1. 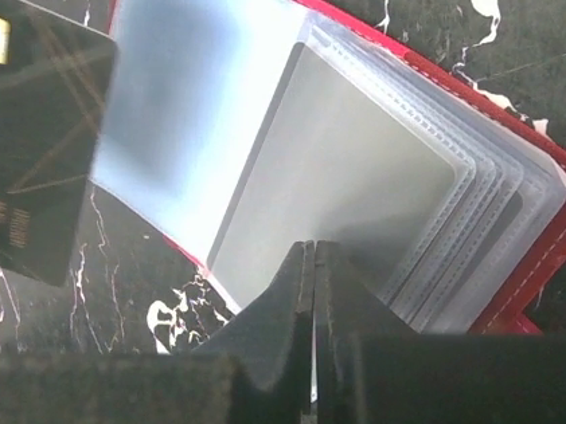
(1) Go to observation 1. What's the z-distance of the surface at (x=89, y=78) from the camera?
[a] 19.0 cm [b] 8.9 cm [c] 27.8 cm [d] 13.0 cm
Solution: [d]
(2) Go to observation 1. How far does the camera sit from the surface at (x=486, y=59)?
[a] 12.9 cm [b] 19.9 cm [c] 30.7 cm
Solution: [a]
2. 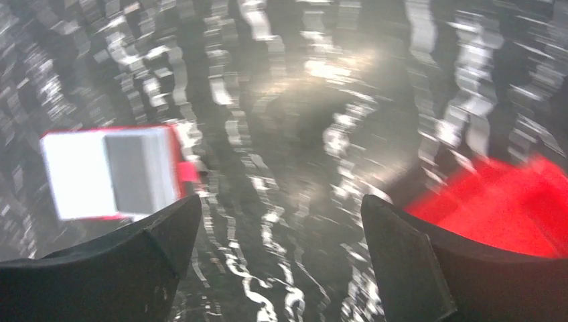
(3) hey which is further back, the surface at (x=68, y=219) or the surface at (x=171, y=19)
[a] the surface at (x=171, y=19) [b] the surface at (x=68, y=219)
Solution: [b]
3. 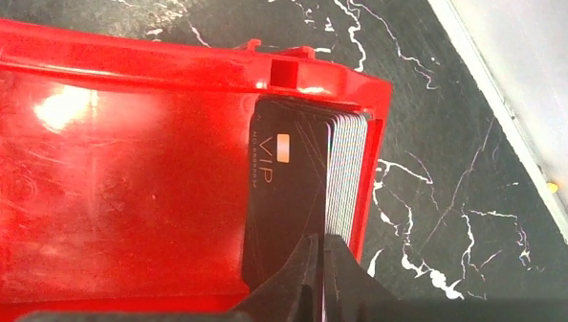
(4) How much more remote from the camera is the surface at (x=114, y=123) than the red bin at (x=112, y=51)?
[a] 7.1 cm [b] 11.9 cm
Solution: [a]
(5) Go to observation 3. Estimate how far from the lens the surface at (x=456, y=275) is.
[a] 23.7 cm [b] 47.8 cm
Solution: [a]
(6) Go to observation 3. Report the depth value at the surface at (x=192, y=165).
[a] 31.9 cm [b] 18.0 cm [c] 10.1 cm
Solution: [b]
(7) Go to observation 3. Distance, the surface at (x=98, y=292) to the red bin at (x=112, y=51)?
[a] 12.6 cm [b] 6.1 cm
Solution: [a]
